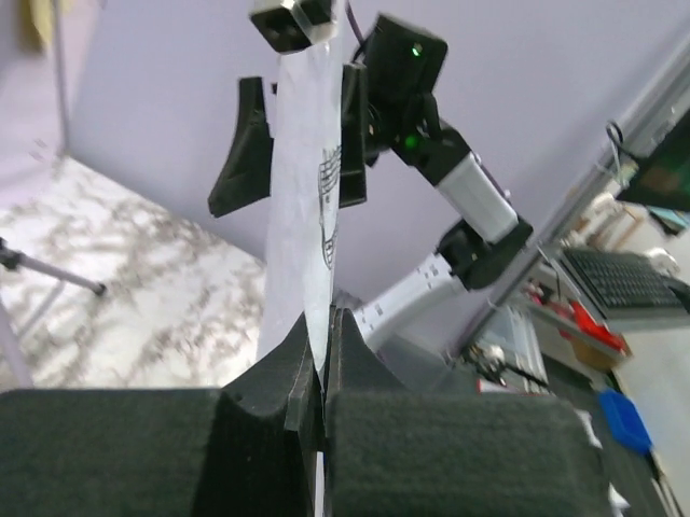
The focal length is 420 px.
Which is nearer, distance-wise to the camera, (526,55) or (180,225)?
(526,55)

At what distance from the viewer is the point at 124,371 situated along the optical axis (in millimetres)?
629

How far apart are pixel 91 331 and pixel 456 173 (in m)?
0.593

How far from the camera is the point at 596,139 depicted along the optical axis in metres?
0.723

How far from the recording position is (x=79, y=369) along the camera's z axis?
1.971 feet

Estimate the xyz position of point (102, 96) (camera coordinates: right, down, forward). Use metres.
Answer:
(-0.544, -0.371, 0.925)

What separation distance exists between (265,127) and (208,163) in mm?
641

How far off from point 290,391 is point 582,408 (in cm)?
295.5

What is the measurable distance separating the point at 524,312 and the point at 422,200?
2.285 feet

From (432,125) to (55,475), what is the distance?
0.429m

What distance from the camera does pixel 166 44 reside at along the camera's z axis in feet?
2.758

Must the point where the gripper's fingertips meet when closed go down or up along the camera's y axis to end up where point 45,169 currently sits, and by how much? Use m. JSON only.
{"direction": "up", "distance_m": 0.071}

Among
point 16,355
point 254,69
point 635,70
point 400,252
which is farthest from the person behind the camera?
point 400,252

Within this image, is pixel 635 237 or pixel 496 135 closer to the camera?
pixel 496 135

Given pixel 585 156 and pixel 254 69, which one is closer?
pixel 585 156

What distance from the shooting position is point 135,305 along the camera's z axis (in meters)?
0.731

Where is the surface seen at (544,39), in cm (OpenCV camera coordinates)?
(31.6, -36.2, 67.3)

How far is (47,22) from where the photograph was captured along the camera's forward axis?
29.5cm

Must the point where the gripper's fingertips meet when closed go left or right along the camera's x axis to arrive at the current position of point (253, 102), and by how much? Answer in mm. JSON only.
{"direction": "left", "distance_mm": 71}

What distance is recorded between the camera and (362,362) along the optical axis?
0.093 m

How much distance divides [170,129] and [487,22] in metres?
0.672

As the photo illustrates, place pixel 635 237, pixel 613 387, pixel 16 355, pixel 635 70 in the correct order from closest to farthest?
pixel 16 355
pixel 635 70
pixel 613 387
pixel 635 237

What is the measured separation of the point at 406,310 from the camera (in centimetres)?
63.3

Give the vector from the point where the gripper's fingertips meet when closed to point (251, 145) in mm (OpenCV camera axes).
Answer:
(-72, -115, 195)

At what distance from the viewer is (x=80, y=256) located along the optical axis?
29.99 inches

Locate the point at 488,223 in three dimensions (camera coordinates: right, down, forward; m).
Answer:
(0.180, -0.052, 0.540)

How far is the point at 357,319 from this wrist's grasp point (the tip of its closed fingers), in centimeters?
52.4
